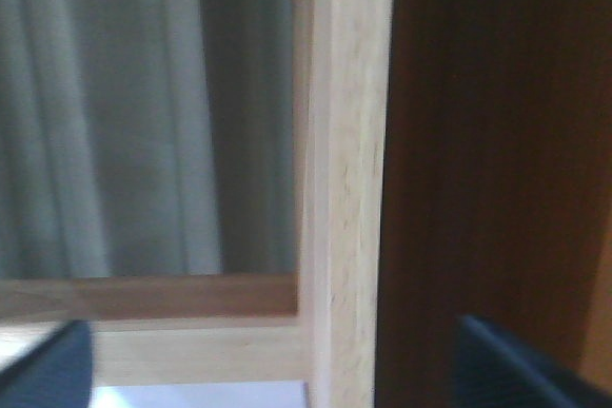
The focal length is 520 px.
How far above or below the gripper's pointing line does the shelf post at 343,253 sit in the in-hand camera, in millimetres? Number only. Positive means up. 7
